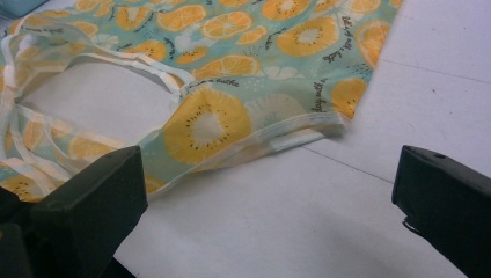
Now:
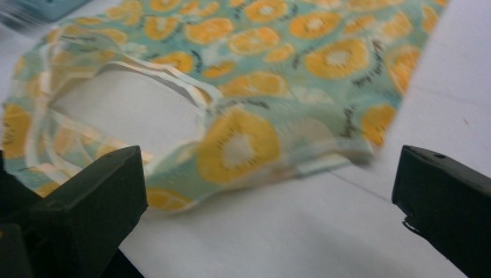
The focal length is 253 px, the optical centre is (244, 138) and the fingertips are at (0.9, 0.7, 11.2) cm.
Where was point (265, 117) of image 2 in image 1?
[234, 94]
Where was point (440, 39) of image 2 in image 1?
[408, 14]
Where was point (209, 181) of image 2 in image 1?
[180, 161]
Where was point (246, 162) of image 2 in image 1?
[216, 140]
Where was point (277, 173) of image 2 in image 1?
[251, 151]
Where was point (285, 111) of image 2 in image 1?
[254, 88]
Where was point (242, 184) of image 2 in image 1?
[216, 164]
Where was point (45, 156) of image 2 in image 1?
[14, 152]
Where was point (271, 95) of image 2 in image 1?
[242, 75]
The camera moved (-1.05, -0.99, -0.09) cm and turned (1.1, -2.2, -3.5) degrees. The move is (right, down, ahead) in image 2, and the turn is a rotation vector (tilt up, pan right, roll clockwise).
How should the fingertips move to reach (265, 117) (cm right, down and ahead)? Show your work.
Match in image 1: (234, 94)
Lens distortion: small
Without the rotation = (234, 94) rotated by (-1.1, 2.2, 3.5) degrees = (246, 99)
Parallax in x = 246 - 265 = -19 px
Pixels from centre = 246 - 244 = 2 px
Depth = (focal length * move right - pixels from centre * move ahead) / parallax = (253 * (-1.05) - 2 * (-0.09)) / (-19) = (-265.65 - (-0.18)) / (-19) = -265.47 / (-19) = 14.0 cm
Right of the camera = (x - centre x) * depth / focal length = (265 - 244) * 14.0 / 253 = 1.2 cm
Down from the camera = (y - centre y) * depth / focal length = (117 - 138) * 14.0 / 253 = -1.2 cm
Offset = (right, down, depth) - fingertips = (1.2, -1.2, 14.0) - (0.9, 0.7, 11.2) = (0.3, -1.9, 2.8) cm
Between the fingers? no
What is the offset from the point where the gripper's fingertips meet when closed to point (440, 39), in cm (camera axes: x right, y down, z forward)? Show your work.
Match in image 1: (408, 14)
Lens distortion: small
Without the rotation = (408, 14) rotated by (-1.1, 2.2, 3.5) degrees = (428, 27)
Parallax in x = 428 - 440 = -12 px
Pixels from centre = 428 - 244 = 184 px
Depth = (focal length * move right - pixels from centre * move ahead) / parallax = (253 * (-1.05) - 184 * (-0.09)) / (-12) = (-265.65 - (-16.56)) / (-12) = -249.09 / (-12) = 20.8 cm
Right of the camera: about 16.3 cm
Down from the camera: about -8.2 cm
Offset = (right, down, depth) - fingertips = (16.3, -8.2, 20.8) - (0.9, 0.7, 11.2) = (15.4, -8.9, 9.6) cm
Between the fingers? no
